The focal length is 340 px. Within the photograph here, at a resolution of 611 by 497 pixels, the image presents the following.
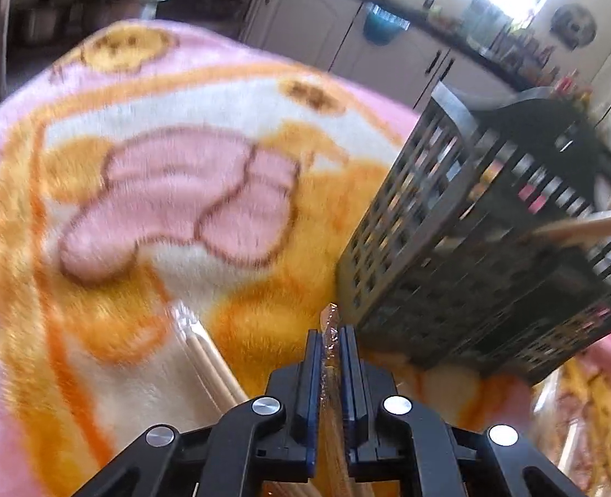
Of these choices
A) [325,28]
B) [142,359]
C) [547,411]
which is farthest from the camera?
[325,28]

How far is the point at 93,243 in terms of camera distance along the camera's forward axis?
15.4cm

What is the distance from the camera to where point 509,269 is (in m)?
0.12

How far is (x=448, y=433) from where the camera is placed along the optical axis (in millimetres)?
63

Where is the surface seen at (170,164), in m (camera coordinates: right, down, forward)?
(-0.094, -0.058, 0.217)

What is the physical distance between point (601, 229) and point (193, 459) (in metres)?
0.15

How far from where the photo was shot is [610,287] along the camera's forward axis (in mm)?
126

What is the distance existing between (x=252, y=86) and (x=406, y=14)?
1163 mm

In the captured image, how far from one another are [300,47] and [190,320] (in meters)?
1.47

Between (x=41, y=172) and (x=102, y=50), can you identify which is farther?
(x=102, y=50)

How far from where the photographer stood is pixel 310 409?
0.252ft

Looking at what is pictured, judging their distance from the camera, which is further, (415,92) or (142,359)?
(415,92)

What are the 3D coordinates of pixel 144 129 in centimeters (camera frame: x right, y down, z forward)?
(-12.7, -9.4, 23.4)

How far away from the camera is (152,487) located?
0.159ft

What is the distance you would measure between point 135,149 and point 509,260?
23.9 centimetres

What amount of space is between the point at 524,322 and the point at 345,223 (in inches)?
5.50

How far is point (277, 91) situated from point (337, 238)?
232mm

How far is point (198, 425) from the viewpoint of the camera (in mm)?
120

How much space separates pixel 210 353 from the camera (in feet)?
0.46

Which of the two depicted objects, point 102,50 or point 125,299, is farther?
point 102,50

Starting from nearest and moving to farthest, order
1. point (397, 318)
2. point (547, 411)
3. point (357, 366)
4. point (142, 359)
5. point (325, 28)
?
point (357, 366)
point (142, 359)
point (397, 318)
point (547, 411)
point (325, 28)

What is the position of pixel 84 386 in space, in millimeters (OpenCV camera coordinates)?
(-92, 55, 110)

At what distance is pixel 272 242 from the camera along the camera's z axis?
0.20 meters
